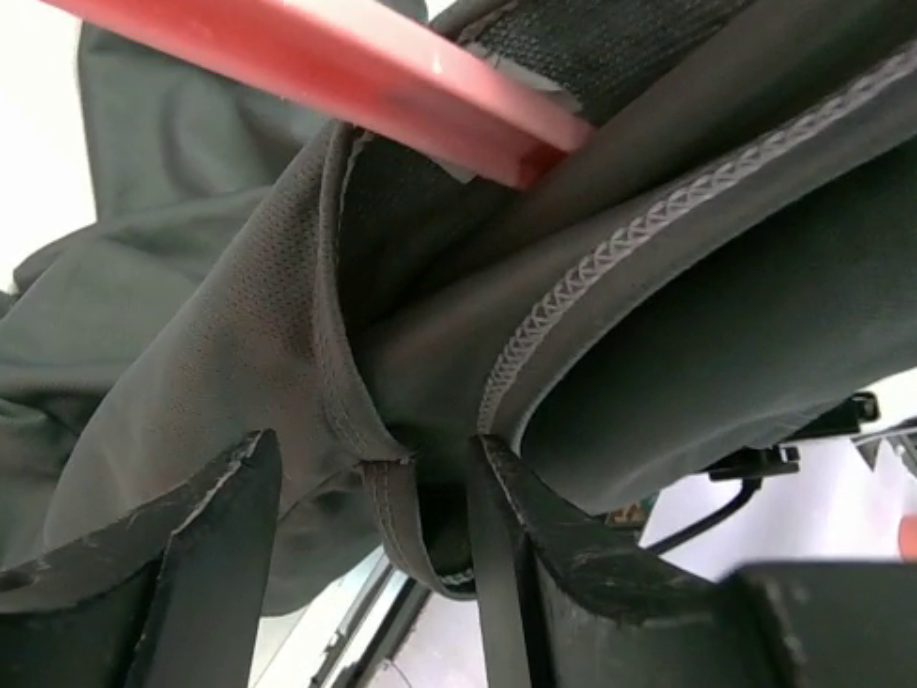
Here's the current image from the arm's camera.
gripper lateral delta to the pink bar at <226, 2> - 1.3 centimeters left
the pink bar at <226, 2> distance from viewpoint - 7.8 centimeters
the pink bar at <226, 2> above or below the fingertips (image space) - above
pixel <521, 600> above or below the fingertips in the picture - below
